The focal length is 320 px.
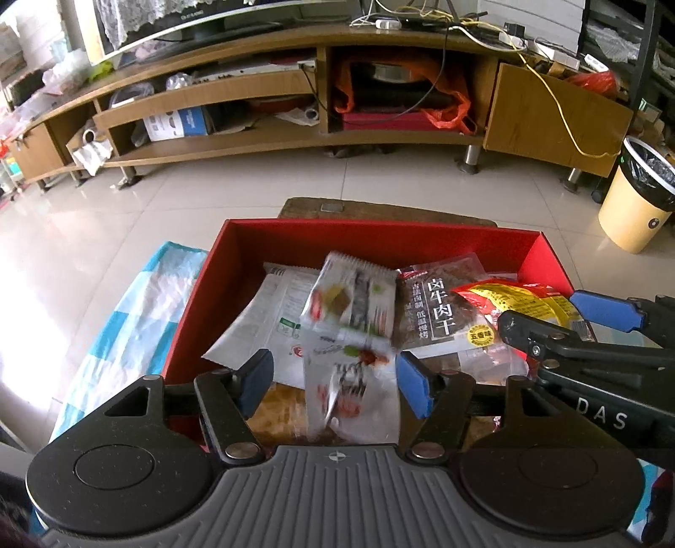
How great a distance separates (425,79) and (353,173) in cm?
32.8

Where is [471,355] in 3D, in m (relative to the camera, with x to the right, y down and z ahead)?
(0.078, 0.040, 0.168)

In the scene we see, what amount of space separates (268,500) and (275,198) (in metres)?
0.790

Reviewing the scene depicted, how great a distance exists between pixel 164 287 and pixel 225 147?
0.597 metres

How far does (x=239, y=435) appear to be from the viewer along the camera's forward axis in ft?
0.216

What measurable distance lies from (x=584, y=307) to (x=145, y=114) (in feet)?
3.193

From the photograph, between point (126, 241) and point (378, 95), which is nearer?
point (378, 95)

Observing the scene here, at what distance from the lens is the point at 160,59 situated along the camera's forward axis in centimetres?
63.9

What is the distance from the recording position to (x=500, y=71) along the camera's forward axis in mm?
512

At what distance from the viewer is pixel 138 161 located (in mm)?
782

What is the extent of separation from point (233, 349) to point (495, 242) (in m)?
0.227

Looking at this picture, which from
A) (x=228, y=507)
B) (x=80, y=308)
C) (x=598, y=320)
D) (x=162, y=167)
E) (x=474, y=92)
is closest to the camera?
(x=228, y=507)

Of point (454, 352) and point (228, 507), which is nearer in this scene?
point (228, 507)

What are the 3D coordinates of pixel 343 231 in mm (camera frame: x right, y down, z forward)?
(5, -44, 252)

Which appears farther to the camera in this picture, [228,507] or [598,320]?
[598,320]

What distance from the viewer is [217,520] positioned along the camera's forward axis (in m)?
0.039

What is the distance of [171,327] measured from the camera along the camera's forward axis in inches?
10.16

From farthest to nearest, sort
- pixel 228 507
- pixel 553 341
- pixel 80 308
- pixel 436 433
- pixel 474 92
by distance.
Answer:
pixel 474 92 → pixel 80 308 → pixel 553 341 → pixel 436 433 → pixel 228 507

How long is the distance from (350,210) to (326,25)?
2.105 ft

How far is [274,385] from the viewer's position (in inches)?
7.23

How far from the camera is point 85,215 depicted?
33.09 inches

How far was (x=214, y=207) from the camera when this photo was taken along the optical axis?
2.550 ft

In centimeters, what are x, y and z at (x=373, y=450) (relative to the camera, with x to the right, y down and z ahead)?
(0.8, 3.6, 6.1)
